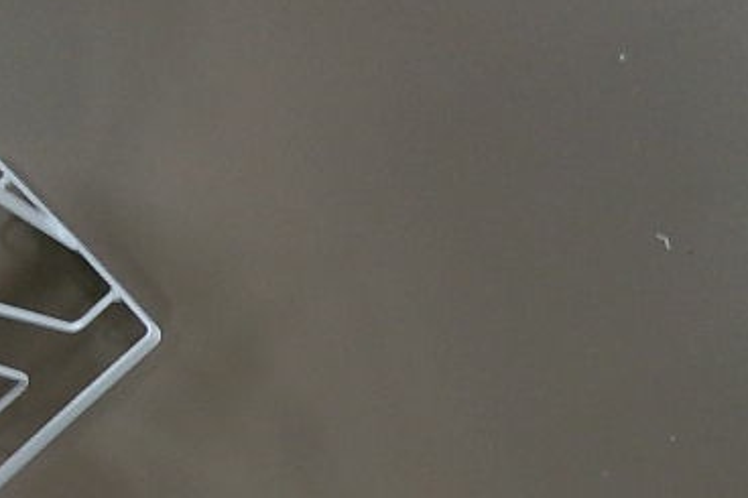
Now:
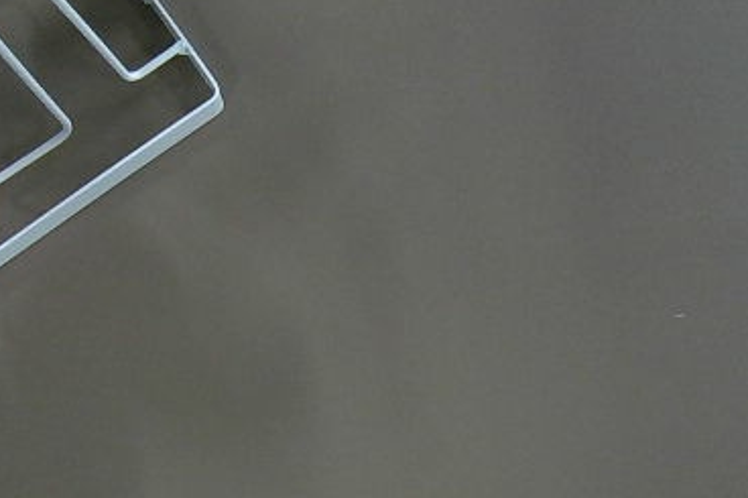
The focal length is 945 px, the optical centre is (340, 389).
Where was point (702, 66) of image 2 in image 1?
[593, 236]
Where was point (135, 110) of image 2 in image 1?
[84, 352]
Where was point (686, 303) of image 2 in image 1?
[604, 464]
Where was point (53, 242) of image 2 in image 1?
[27, 475]
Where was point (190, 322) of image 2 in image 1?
out of view
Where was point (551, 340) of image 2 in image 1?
out of view
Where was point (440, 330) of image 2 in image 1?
out of view
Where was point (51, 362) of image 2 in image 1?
out of view
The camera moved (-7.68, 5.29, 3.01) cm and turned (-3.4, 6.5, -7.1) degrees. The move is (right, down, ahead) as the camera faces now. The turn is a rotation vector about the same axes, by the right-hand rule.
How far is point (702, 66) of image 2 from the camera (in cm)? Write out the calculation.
Same point in image 1: (593, 236)
Lens distortion: small
Without the rotation = (593, 236) rotated by (3.4, -6.5, 7.1) degrees = (503, 208)
Shift in x = 503 - 702 = -199 px
Pixels from centre = 503 - 340 = 163 px
Depth = (focal length * move right - pixels from centre * move ahead) / shift = (945 * (-7.68) - 163 * 3.01) / (-199) = (-7257.6 - 490.63) / (-199) = -7748.23 / (-199) = 38.9 cm
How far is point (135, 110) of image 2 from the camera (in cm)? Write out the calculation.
Same point in image 1: (84, 352)
Lens distortion: small
Without the rotation = (84, 352) rotated by (3.4, -6.5, 7.1) degrees = (-26, 254)
Shift in x = -26 - 135 = -161 px
Pixels from centre = -26 - 340 = -366 px
Depth = (focal length * move right - pixels from centre * move ahead) / shift = (945 * (-7.68) - (-366) * 3.01) / (-161) = (-7257.6 - (-1101.66)) / (-161) = -6155.94 / (-161) = 38.2 cm
